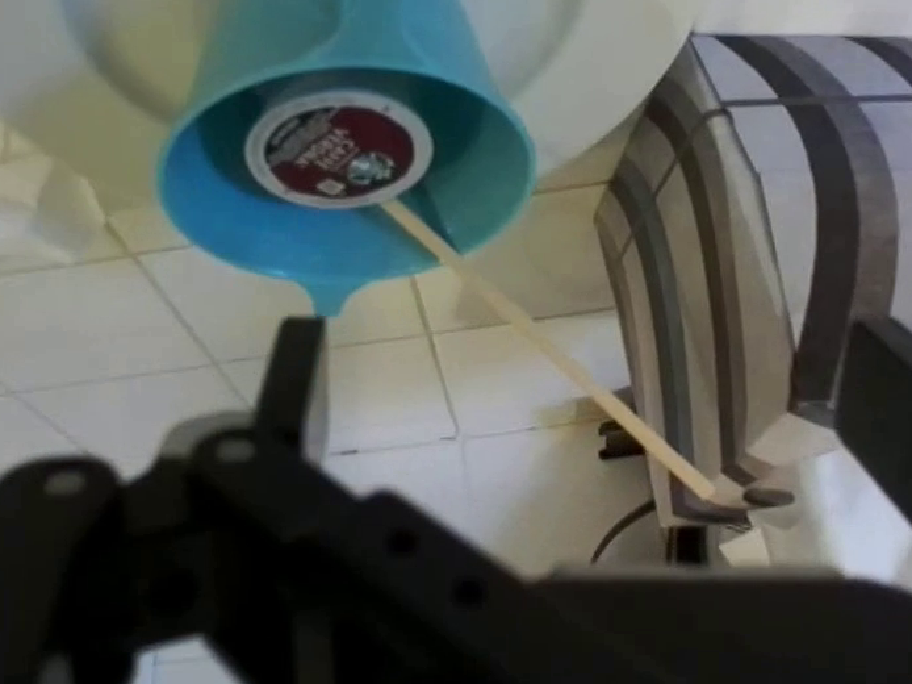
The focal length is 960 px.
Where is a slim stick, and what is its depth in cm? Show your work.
Location: (605, 397)
Endpoints: (387, 201), (712, 497)
Size in pixels = √((712 - 387)² + (497 - 201)²) = 440 px
Physical size ≈ 12.5 cm
Depth = focal length · physical size / size in pixels = 960 · 12.5 / 440 = 27.3 cm
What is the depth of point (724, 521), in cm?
33.3
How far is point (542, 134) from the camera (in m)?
0.32
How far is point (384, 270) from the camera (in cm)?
28.3
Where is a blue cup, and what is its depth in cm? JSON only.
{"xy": [342, 46], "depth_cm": 20.9}
